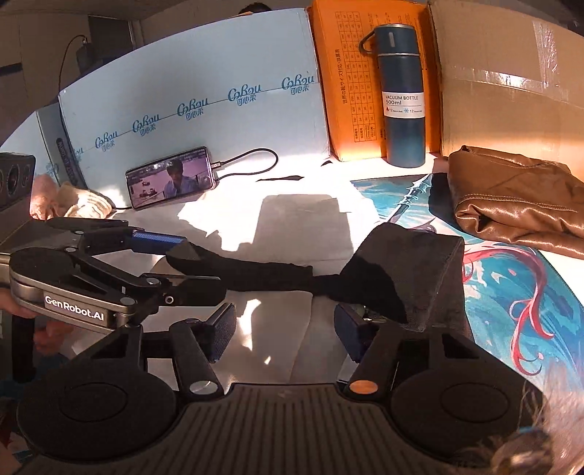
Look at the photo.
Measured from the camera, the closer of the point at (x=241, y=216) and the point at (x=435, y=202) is the point at (x=435, y=202).
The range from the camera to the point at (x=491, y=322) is 14 centimeters.
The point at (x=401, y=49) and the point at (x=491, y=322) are 36 centimeters apart.
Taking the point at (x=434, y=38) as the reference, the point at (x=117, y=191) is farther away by 17 centimeters.
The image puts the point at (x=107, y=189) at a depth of 45 centimeters.
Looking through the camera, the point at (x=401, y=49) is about 29 centimeters away.
